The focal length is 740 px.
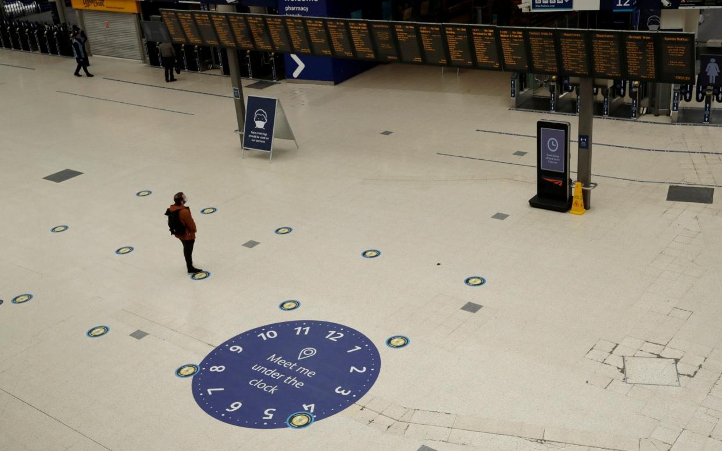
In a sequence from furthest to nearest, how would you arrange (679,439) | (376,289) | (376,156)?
(376,156), (376,289), (679,439)

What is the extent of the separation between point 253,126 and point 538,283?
7.27 meters

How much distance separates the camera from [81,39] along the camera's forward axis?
22.2m

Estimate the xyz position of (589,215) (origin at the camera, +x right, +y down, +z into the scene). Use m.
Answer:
(3.41, -0.15, 11.04)

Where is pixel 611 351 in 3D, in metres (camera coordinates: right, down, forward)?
(2.66, 1.34, 7.86)

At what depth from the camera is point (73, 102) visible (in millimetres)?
19812

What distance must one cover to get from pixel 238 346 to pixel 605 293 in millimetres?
4424

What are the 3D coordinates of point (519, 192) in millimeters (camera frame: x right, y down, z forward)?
(2579, -544, 12039)

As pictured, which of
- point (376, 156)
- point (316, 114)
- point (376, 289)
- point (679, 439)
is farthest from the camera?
point (316, 114)

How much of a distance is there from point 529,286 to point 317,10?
474 inches

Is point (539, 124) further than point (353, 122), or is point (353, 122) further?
point (353, 122)

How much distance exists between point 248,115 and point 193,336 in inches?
264

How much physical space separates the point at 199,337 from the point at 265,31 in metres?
7.08

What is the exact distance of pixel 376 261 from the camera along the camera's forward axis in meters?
10.2

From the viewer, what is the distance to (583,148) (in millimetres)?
11164

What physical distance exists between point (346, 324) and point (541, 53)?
5.17 metres

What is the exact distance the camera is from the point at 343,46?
42.6ft

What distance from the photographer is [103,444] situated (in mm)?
7105

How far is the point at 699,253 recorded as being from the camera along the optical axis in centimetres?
967

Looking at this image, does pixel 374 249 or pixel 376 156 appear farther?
pixel 376 156

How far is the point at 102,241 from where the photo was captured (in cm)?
1152

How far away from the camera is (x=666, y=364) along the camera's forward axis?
24.8ft
